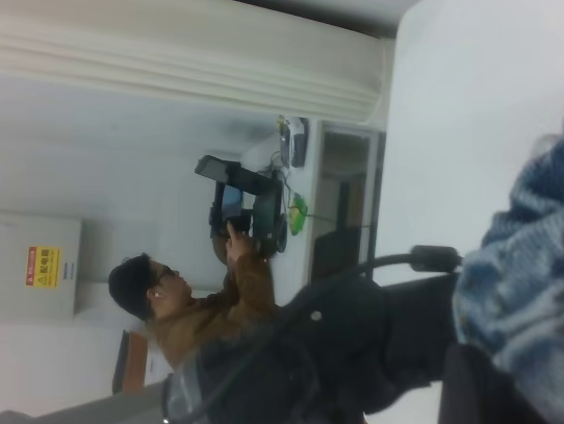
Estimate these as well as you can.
<question>Given the spot at pixel (301, 233) and the spot at pixel (31, 199), return the one closer to the camera.</question>
<answer>the spot at pixel (301, 233)</answer>
<question>I'd like the distance from the camera to the spot at pixel (282, 143). (Unit: meters)</question>
<answer>around 2.19m</answer>
<question>How far is the spot at pixel (80, 36) from me, looking through this camera in meters?</question>
<answer>around 0.92m</answer>
<question>5m: is the spot at pixel (242, 218) farther than that from the camera?</question>
<answer>no</answer>
<question>What's the distance from my viewpoint to the spot at pixel (31, 265) in meters?</question>
<answer>around 3.16m</answer>
<question>Along the viewing direction, how far away is the spot at pixel (300, 26) in meters?</question>
<answer>around 1.03m</answer>
<question>how far away is the spot at pixel (301, 233) from the spot at pixel (242, 218)
(Unit: meters)</question>
<answer>around 0.83m</answer>
